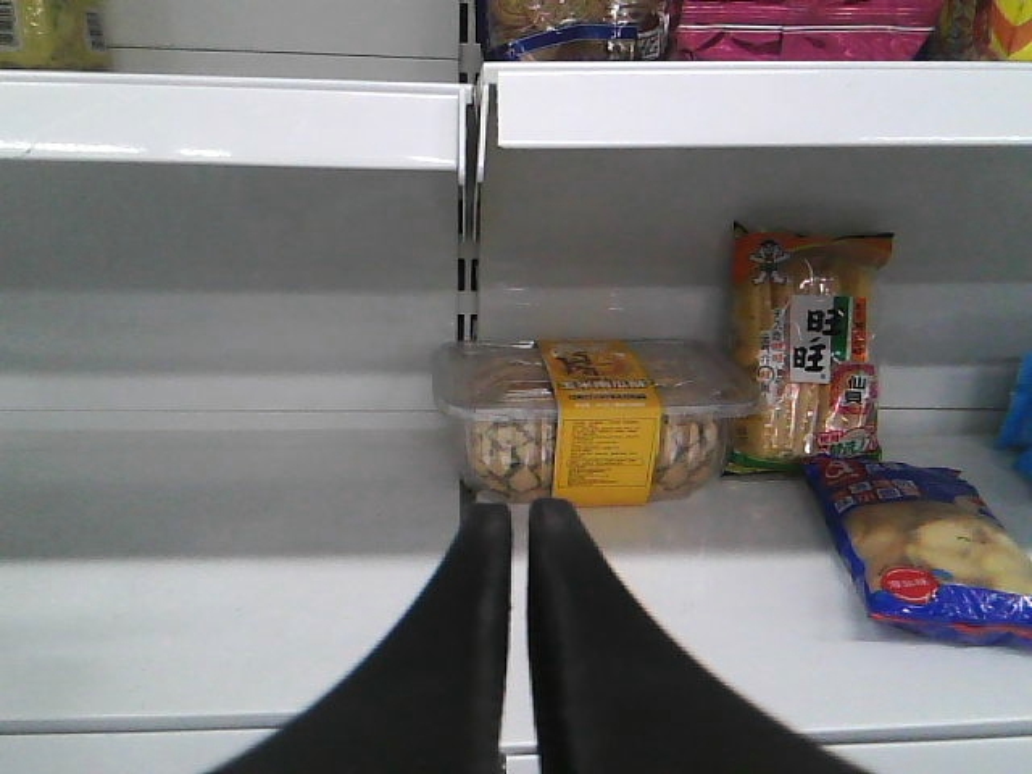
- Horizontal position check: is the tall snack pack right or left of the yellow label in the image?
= right
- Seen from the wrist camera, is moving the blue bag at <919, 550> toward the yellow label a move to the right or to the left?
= left
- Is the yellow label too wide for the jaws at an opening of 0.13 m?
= No.
